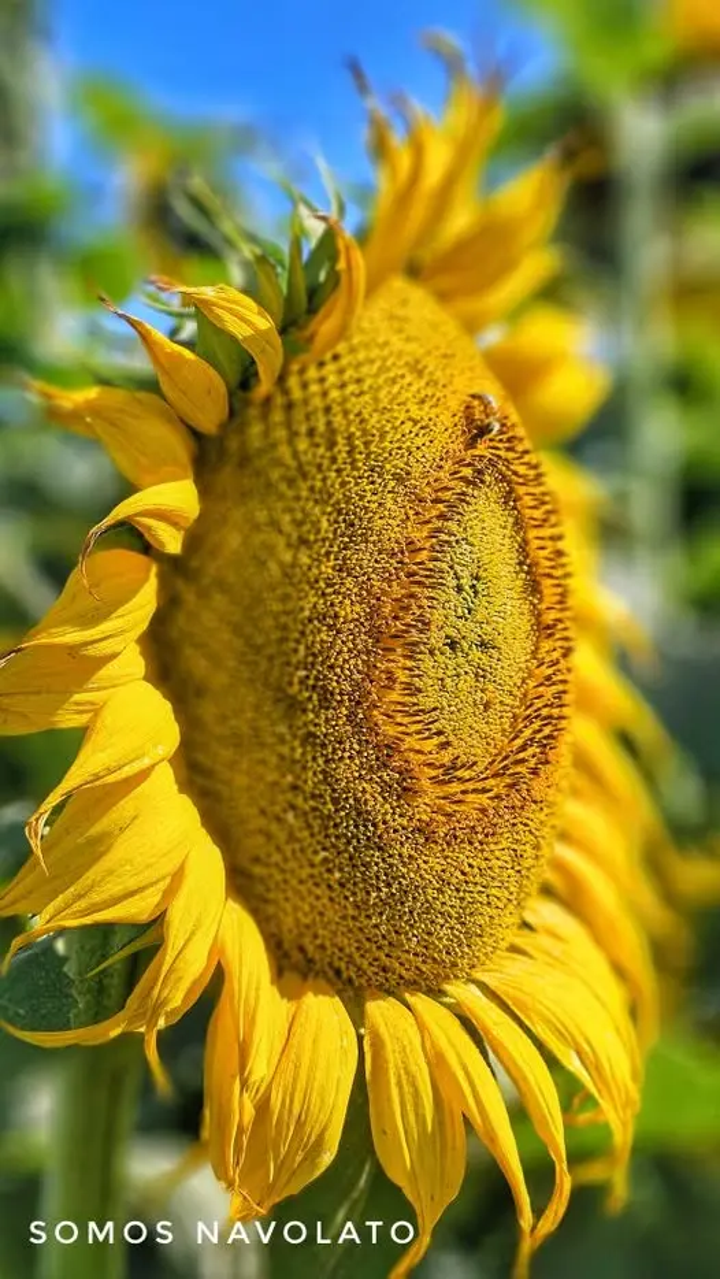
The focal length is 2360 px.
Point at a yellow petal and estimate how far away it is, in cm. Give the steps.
Location: (240, 1041)
Edges: (229, 1186), (248, 912)
Apparent span = sqrt((248 - 229)^2 + (1186 - 912)^2) = 275 px
Real span: about 6.5 cm
Depth = focal length * real span / apparent span = 2360 * 6.5 / 275 = 55.8 cm
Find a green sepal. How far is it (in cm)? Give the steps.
Location: (294, 284)
Edges: (293, 323), (296, 226)
Apparent span = sqrt((296 - 293)^2 + (323 - 226)^2) = 97 px
Real span: about 2.4 cm
Depth = focal length * real span / apparent span = 2360 * 2.4 / 97 = 58.4 cm
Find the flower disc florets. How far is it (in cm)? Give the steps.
Location: (375, 657)
Edges: (381, 290), (381, 986)
Apparent span = 986 - 290 = 696 px
Real span: about 17.0 cm
Depth = focal length * real span / apparent span = 2360 * 17.0 / 696 = 57.6 cm
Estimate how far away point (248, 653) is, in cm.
57.0
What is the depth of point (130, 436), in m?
0.56
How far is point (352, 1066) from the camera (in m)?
0.56
